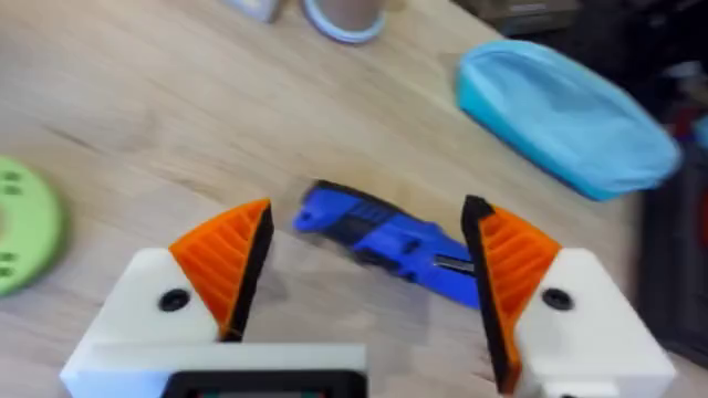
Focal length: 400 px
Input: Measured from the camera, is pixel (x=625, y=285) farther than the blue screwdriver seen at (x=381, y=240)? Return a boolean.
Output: true
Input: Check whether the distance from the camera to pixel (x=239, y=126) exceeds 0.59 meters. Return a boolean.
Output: false
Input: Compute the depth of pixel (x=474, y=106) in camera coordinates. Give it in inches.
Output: 15.9 inches
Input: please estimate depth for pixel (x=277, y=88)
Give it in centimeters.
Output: 34.5 centimeters
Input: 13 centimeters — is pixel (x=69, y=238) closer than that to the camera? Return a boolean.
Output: false
